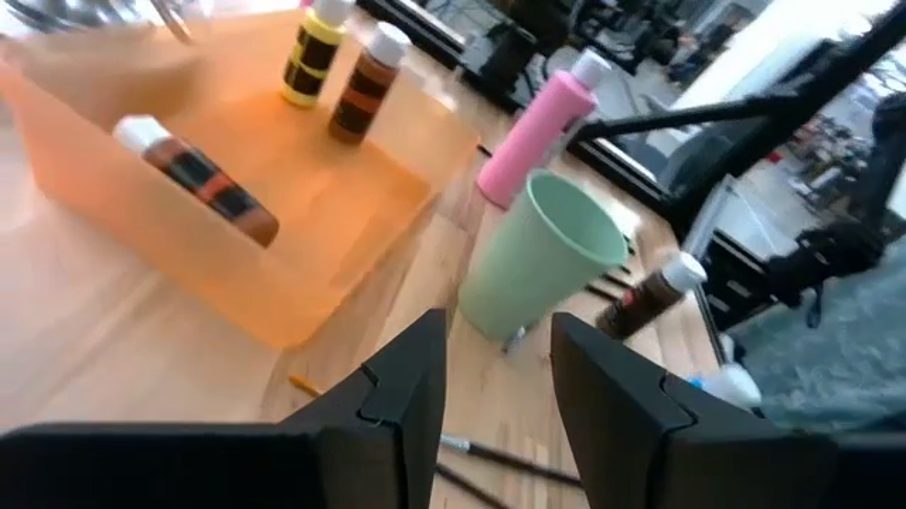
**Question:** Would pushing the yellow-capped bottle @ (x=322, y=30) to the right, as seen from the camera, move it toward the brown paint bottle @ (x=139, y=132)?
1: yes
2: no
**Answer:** 2

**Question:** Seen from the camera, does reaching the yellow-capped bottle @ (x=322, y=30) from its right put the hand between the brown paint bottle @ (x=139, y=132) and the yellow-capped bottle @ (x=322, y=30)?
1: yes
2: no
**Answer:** 2

